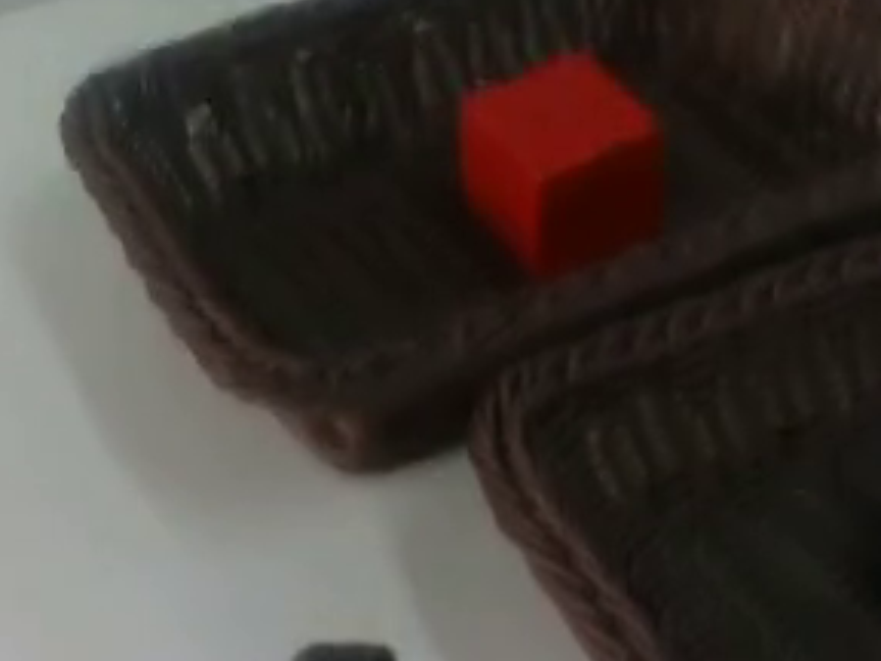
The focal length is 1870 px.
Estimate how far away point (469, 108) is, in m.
0.619
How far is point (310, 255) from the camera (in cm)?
64.9
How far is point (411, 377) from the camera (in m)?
0.526
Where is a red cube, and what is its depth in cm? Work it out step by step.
Pixel: (555, 145)
Endpoints: (472, 201), (657, 128)
Span in pixels = √((657 - 472)² + (201 - 128)²) = 199 px
Actual span ≈ 6.9 cm
Distance from the camera = focal length · actual span / span in pixels = 1870 · 6.9 / 199 = 64.8 cm
